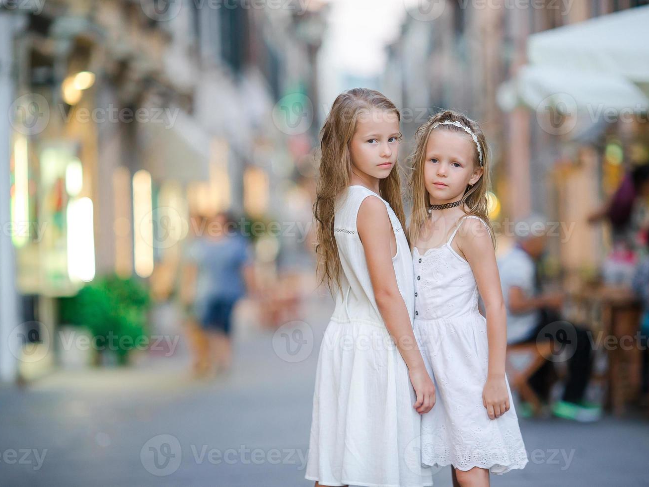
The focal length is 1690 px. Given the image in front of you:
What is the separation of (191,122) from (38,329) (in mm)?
18122

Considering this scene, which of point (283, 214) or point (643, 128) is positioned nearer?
point (643, 128)

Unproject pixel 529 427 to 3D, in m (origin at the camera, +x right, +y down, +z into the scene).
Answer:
(1.51, 1.36, 12.47)

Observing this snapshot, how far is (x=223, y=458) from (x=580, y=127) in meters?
20.9

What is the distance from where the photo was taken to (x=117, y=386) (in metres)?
17.5

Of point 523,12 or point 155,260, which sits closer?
point 155,260

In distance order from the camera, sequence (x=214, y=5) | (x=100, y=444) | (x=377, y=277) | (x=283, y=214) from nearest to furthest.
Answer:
(x=377, y=277)
(x=100, y=444)
(x=214, y=5)
(x=283, y=214)

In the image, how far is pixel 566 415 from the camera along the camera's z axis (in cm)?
1279

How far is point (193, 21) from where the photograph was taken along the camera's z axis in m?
39.5

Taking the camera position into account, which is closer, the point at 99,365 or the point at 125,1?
the point at 99,365

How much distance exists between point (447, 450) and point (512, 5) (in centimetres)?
3981

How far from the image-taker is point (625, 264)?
1501cm

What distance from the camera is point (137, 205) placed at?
1206 inches

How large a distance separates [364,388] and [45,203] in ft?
53.4

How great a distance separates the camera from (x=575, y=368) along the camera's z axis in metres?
12.7

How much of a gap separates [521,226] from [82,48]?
23.1ft

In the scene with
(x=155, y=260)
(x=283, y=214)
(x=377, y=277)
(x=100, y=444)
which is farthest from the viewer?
(x=283, y=214)

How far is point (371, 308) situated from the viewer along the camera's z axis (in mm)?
6203

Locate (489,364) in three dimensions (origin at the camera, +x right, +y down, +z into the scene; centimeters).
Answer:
(58, 43, 596)

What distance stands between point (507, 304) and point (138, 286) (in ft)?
32.1

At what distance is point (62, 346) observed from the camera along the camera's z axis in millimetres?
20333

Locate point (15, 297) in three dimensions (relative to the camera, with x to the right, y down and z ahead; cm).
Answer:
(-346, 60, 1893)

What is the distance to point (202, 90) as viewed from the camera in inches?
1667
